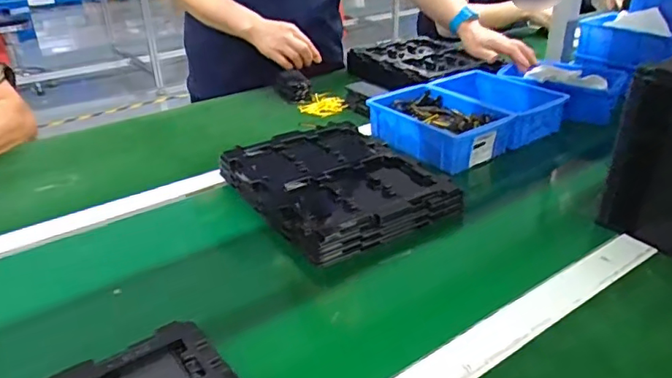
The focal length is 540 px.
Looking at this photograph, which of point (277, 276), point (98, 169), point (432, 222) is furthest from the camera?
point (98, 169)

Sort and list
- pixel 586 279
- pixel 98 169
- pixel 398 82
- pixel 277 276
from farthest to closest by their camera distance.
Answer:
pixel 398 82 > pixel 98 169 > pixel 277 276 > pixel 586 279

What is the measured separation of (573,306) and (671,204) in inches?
7.36

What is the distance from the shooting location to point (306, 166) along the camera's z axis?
74.0cm

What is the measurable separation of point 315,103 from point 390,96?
0.176 metres

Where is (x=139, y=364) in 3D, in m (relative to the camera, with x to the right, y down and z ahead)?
(-0.162, 0.145, 0.442)

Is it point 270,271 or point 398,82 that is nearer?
point 270,271

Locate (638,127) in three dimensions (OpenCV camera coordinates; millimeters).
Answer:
(331, -68, 586)

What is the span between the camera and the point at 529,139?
2.812 ft

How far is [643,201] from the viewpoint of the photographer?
0.611m

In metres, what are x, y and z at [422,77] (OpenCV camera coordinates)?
(0.162, -0.209, 1.005)

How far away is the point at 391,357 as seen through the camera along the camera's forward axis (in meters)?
1.110

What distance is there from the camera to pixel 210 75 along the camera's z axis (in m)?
1.138

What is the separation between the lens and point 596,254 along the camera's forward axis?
0.576m

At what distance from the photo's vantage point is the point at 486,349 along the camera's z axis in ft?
1.525

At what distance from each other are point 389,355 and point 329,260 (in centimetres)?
60.0

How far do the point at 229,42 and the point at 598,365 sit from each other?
88.8 cm

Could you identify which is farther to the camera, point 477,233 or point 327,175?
point 477,233

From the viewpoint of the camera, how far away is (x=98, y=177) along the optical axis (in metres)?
0.759

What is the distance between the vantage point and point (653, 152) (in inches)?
22.81

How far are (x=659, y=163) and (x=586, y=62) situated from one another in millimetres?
548

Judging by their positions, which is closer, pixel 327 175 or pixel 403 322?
pixel 327 175

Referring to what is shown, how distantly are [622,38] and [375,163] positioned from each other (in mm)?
625
